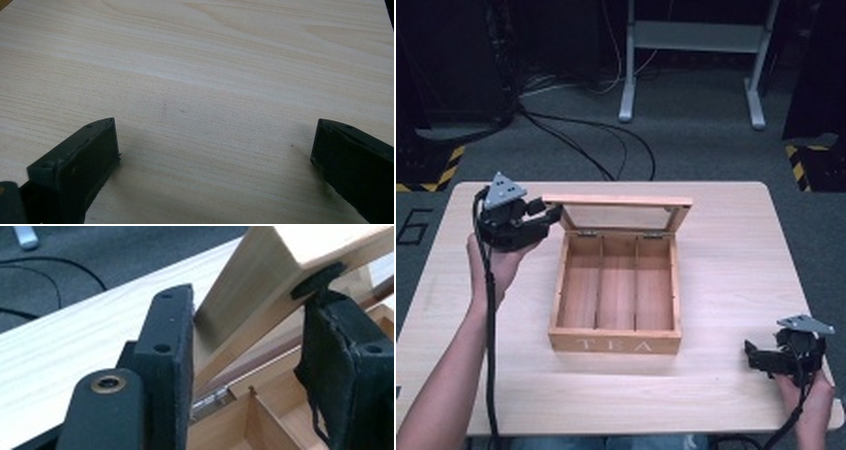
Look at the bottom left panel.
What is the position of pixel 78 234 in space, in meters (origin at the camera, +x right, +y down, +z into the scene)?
(-0.499, -0.438, 1.726)

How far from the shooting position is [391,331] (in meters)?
0.327

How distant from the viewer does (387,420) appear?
7.6cm

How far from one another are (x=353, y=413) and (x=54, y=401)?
342mm

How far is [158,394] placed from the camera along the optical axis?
0.079 m

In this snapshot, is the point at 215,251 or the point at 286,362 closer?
the point at 286,362

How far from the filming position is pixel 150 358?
0.252 ft

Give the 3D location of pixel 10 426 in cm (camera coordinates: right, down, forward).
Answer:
(-15.8, 7.4, 36.3)

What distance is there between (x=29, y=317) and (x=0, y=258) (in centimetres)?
39.7

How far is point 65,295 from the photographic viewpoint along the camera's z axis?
146.0cm

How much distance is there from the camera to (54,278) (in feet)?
5.011

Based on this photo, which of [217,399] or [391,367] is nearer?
[391,367]

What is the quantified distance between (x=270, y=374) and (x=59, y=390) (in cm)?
20.0

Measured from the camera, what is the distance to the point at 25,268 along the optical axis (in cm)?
157.3

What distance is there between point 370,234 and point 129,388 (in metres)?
0.049

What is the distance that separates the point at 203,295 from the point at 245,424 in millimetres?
191

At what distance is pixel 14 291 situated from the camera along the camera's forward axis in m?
1.481

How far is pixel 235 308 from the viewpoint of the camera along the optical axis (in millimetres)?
95

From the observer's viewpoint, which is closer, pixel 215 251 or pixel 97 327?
pixel 97 327

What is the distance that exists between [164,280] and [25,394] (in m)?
0.199

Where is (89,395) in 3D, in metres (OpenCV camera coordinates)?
(-0.017, 0.009, 0.069)

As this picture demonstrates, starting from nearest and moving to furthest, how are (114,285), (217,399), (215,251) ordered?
(217,399) < (215,251) < (114,285)

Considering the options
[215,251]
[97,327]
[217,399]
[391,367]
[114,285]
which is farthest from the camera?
[114,285]
